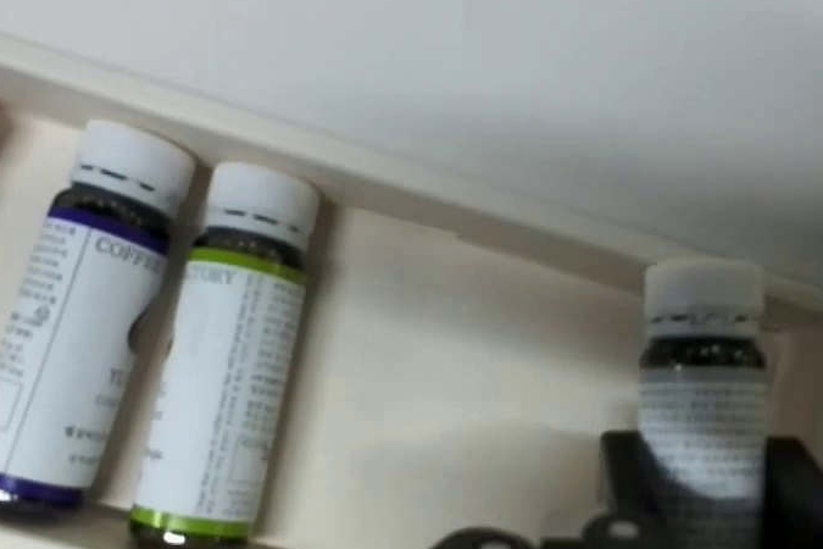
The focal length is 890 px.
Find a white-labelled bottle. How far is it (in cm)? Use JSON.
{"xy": [706, 410], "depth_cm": 15.3}
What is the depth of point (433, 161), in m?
0.205
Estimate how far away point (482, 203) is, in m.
0.183
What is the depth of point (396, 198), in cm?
18.6
